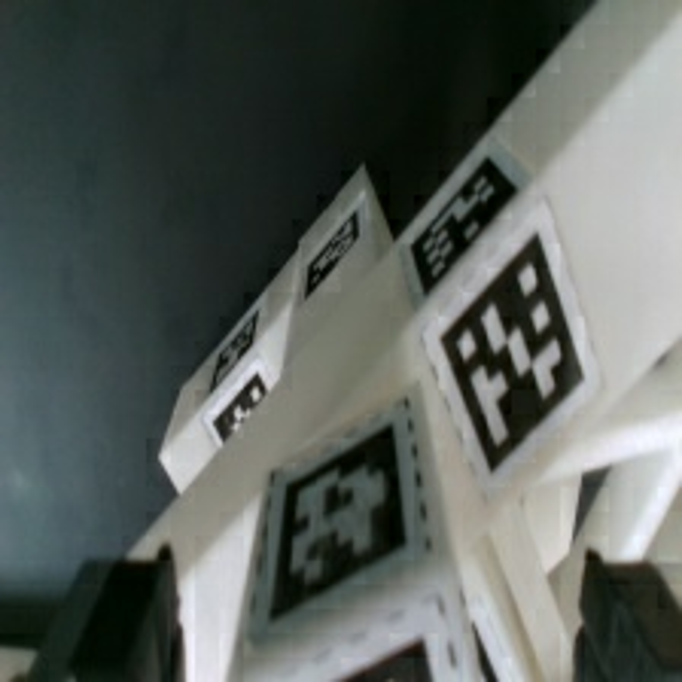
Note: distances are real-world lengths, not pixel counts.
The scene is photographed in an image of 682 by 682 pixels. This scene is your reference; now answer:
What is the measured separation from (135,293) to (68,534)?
0.245 feet

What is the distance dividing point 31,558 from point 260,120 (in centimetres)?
15.3

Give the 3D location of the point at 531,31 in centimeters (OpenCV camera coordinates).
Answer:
(6.6, -6.1, 17.3)

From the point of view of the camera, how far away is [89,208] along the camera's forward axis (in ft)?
0.600

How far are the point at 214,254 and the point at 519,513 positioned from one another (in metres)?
0.128

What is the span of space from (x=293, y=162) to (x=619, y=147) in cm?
12.1

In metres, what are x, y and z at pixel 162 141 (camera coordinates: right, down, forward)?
(-0.068, -0.040, 0.178)

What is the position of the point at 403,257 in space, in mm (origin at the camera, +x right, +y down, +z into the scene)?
(13, -10, 107)

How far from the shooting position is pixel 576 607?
11.5 centimetres

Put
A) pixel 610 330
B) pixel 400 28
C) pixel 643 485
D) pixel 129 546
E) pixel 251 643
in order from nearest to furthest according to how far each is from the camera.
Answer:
pixel 251 643 < pixel 610 330 < pixel 643 485 < pixel 400 28 < pixel 129 546

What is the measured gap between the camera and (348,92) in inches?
6.92

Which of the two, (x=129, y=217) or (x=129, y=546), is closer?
(x=129, y=217)

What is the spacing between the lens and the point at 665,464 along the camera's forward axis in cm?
10.4

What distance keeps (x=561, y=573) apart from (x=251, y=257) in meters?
0.124

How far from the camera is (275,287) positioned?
0.182 m

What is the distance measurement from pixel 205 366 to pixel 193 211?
0.113 feet

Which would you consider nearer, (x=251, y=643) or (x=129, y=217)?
(x=251, y=643)

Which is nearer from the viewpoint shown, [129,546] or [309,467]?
[309,467]

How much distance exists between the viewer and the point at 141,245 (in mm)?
186

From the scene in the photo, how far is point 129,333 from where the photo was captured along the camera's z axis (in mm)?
194

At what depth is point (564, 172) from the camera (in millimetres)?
81

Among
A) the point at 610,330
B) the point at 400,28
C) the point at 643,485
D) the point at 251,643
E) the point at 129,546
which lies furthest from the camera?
the point at 129,546

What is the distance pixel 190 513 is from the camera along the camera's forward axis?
108mm
